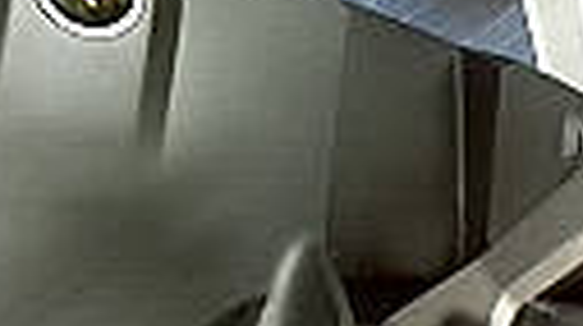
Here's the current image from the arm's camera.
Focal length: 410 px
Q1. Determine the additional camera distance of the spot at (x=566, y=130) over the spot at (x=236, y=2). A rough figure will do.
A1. roughly 7 in

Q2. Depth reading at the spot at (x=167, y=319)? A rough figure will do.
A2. roughly 10 in

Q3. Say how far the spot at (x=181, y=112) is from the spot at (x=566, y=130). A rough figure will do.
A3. roughly 17 in

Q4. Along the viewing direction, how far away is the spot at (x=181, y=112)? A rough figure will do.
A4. roughly 10 in

